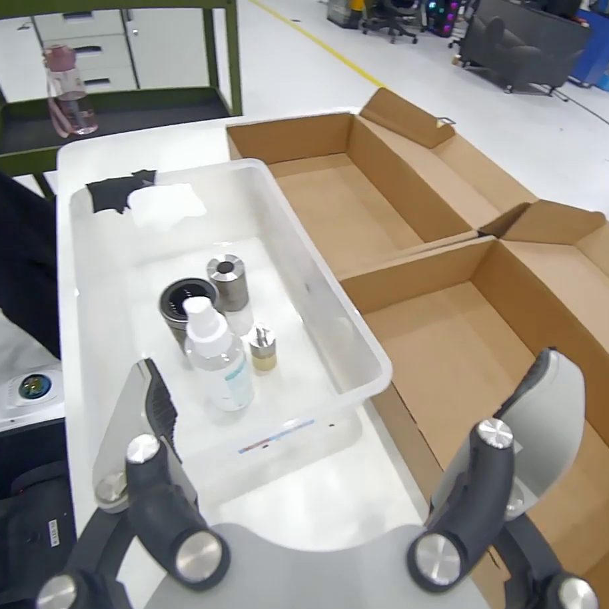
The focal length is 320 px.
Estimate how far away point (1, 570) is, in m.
0.427
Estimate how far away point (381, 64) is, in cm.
268.5
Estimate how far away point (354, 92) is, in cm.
223.5
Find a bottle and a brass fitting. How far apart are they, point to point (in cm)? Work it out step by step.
Bottle: at (216, 360), depth ≈ 22.2 cm
Brass fitting: at (262, 348), depth ≈ 29.0 cm
Difference in the image plane ≈ 1.7 cm
Depth difference = 29.0 - 22.2 = 6.8 cm
Total distance = √(difference in the image plane² + depth difference²) = √(1.7² + 6.8²) = 7.0 cm
